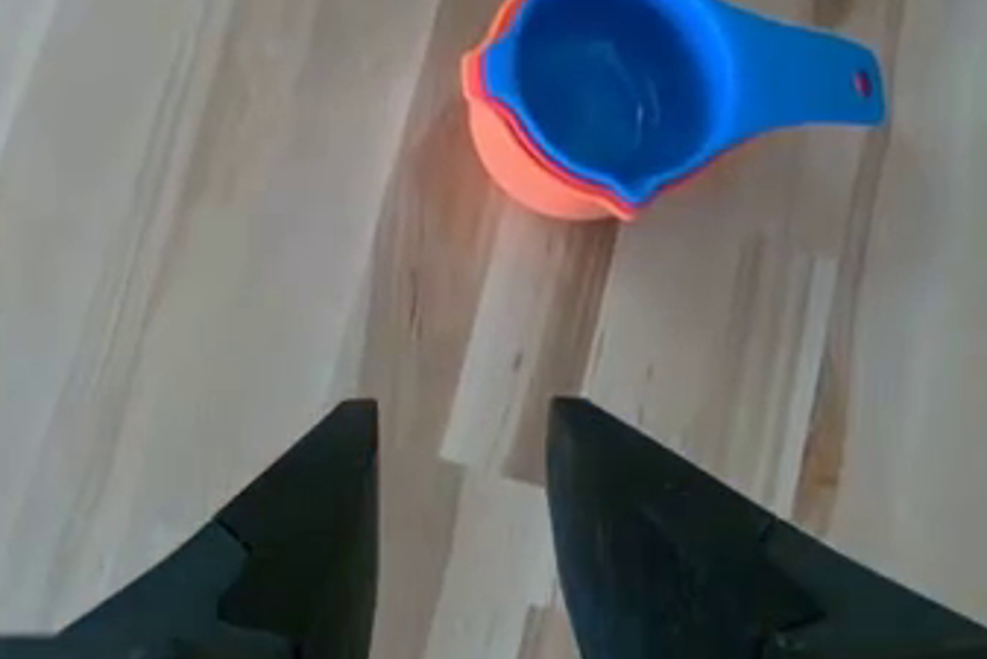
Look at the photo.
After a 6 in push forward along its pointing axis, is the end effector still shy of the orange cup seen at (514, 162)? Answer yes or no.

yes

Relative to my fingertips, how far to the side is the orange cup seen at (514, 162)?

3.2 cm to the right to line up with the orange cup seen at (514, 162).

